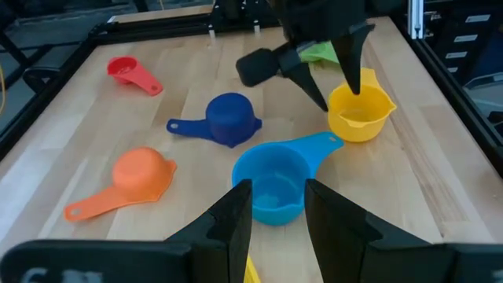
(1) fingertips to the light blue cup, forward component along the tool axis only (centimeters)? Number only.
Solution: 18.7
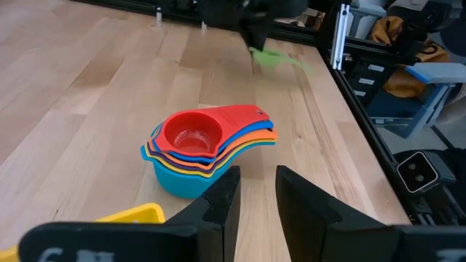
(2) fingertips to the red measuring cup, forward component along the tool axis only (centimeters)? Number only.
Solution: 14.8
